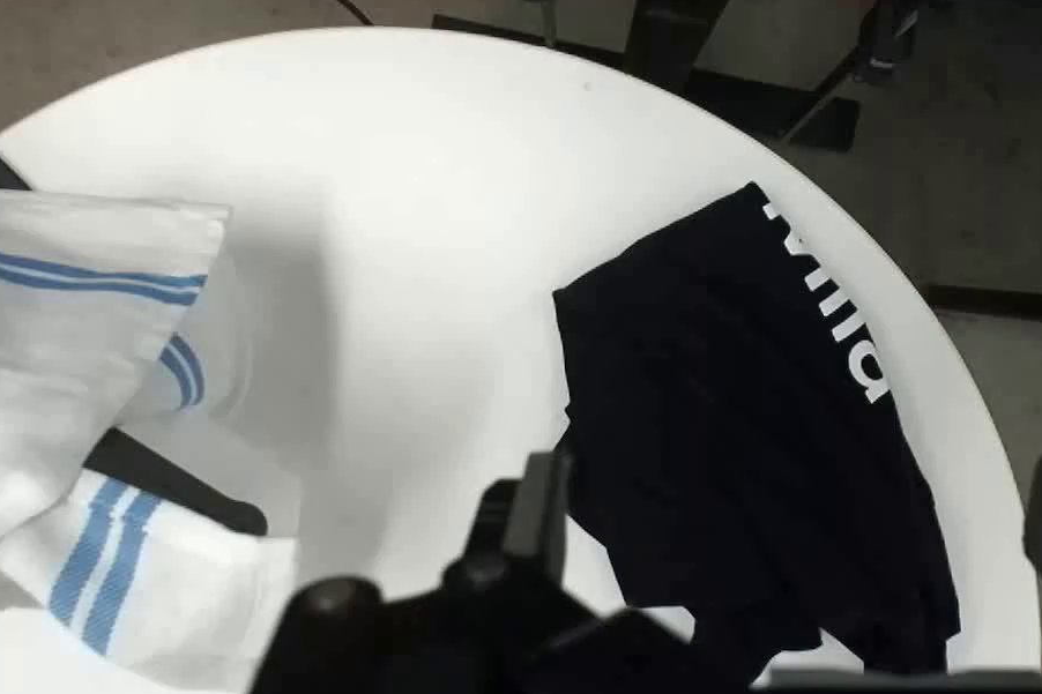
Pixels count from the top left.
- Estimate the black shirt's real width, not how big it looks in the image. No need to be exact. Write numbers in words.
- twenty-three centimetres
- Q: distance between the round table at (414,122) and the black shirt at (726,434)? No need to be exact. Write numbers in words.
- twenty-nine centimetres
